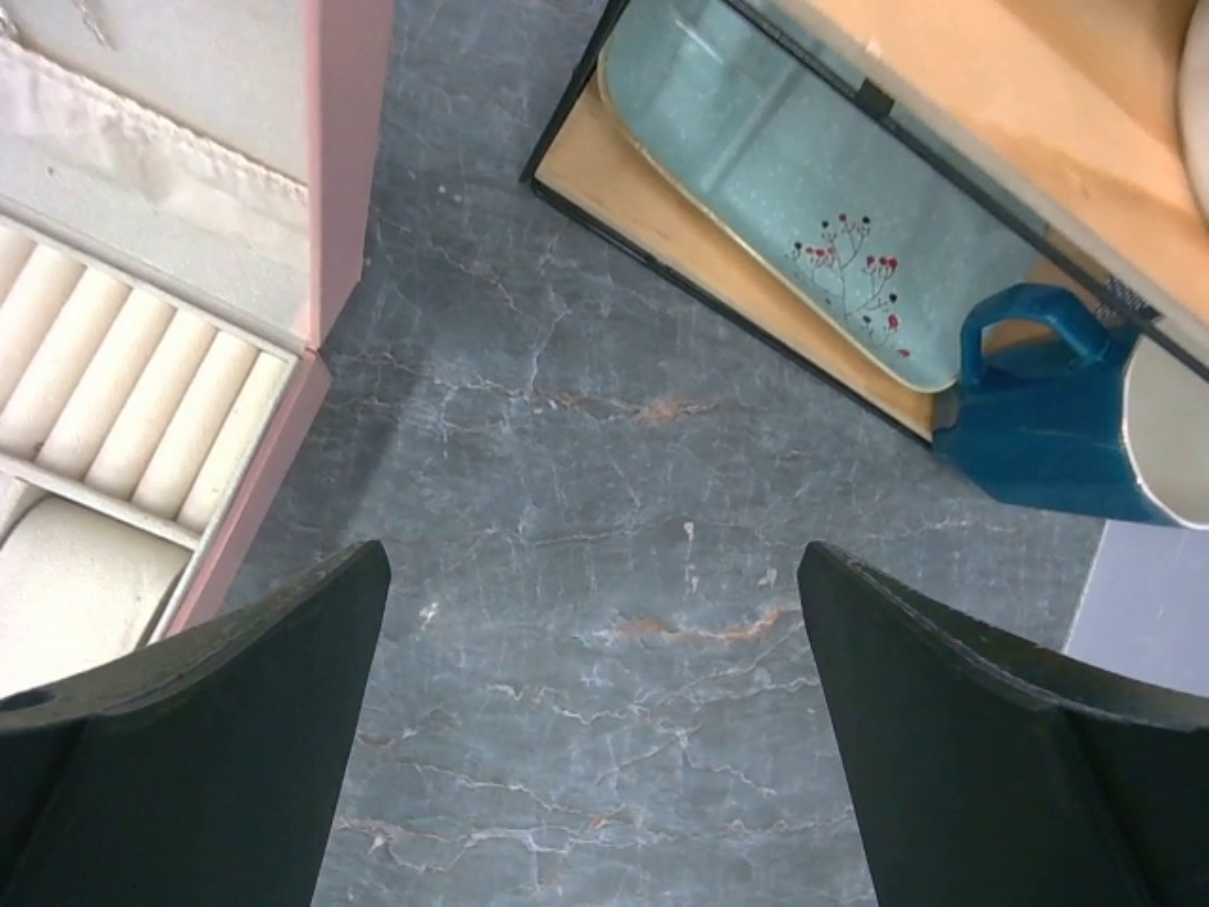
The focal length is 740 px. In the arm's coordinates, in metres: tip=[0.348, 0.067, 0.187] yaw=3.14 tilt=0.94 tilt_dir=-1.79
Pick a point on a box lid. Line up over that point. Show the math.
Box lid: pixel (191, 140)
Going straight down, the gripper lands at: (479, 523)
Error right in the image ≈ -0.084 m
Error up in the image ≈ 0.097 m
Image right, in the arm's axes = (cos(yaw), sin(yaw)) = (cos(3.14), sin(3.14)) = (-1.000, 0.002)
Image up, in the arm's axes = (-sin(yaw), cos(yaw)) = (-0.002, -1.000)
Move = error right × image right + error up × image up = -0.084 × (-1.000, 0.002) + 0.097 × (-0.002, -1.000) = (0.084, -0.097) m
Goal = tip + move = (0.348, 0.067) + (0.084, -0.097) = (0.432, -0.030) m
Length of the move = √(0.084² + (-0.097)²) = 0.128 m
Lined up before moving (within 0.02 m)? 0.128 ≥ 0.02, so no
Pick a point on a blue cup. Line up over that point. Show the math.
Blue cup: pixel (1085, 420)
Going straight down, the gripper lands at: (479, 523)
Error right in the image ≈ 0.202 m
Error up in the image ≈ 0.038 m
Image right, in the arm's axes = (cos(yaw), sin(yaw)) = (cos(3.14), sin(3.14)) = (-1.000, 0.002)
Image up, in the arm's axes = (-sin(yaw), cos(yaw)) = (-0.002, -1.000)
Move = error right × image right + error up × image up = 0.202 × (-1.000, 0.002) + 0.038 × (-0.002, -1.000) = (-0.202, -0.038) m
Goal = tip + move = (0.348, 0.067) + (-0.202, -0.038) = (0.146, 0.029) m
Length of the move = √((-0.202)² + (-0.038)²) = 0.206 m
Lined up before moving (within 0.02 m)? 0.206 ≥ 0.02, so no
